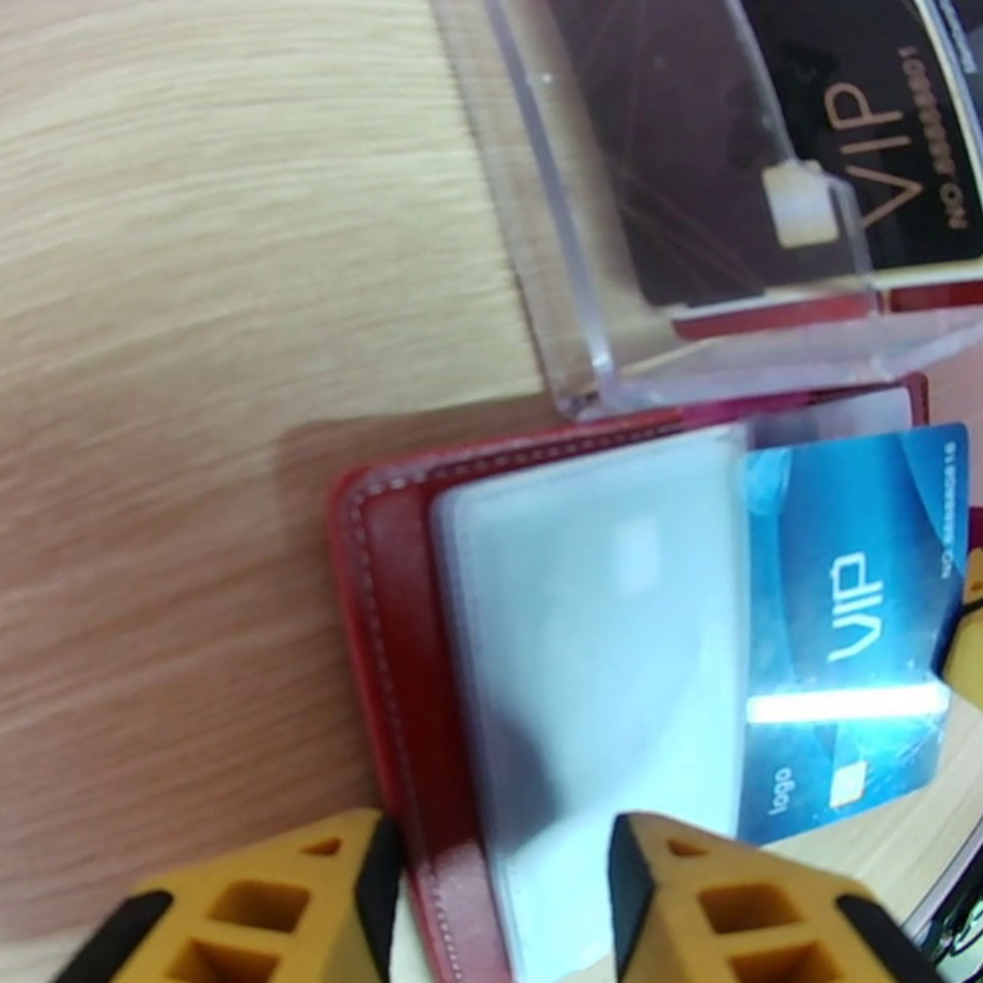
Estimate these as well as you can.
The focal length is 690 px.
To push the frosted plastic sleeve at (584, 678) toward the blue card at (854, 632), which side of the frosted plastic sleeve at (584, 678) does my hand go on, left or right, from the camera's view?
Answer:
left
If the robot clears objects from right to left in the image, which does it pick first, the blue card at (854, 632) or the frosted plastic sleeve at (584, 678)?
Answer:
the blue card
